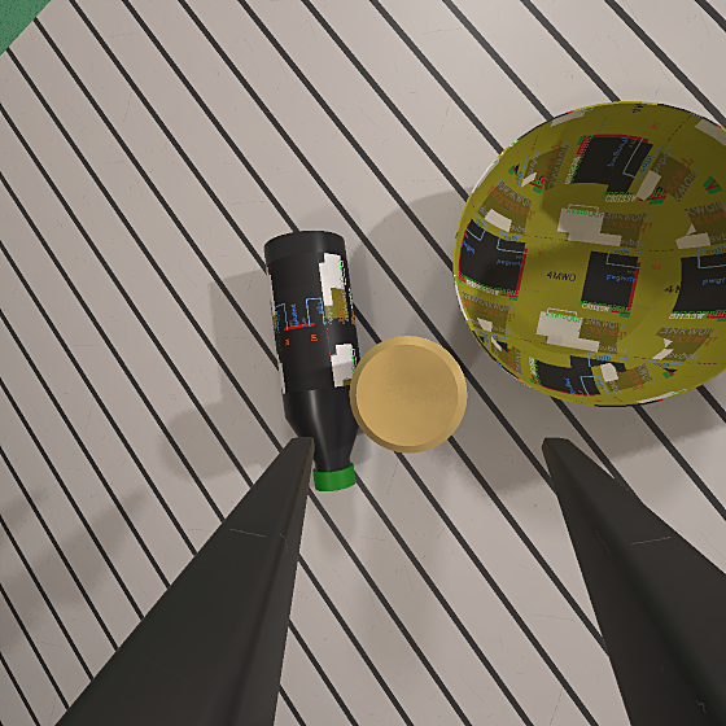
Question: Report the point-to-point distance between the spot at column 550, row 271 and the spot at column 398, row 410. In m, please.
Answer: 0.184

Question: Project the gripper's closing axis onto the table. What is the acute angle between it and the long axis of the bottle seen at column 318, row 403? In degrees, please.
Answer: 83

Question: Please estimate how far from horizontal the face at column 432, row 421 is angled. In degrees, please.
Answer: 0

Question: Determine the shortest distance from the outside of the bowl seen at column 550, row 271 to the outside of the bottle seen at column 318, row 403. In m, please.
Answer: 0.074

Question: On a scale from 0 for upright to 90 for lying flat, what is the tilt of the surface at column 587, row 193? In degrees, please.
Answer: 47

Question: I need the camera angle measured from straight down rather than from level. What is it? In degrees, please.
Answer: 11

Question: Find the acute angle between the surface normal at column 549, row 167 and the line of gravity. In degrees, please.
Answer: 58

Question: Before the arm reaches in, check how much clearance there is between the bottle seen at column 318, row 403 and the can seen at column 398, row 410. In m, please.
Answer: 0.013

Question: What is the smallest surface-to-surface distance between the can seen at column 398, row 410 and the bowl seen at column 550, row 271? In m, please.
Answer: 0.020

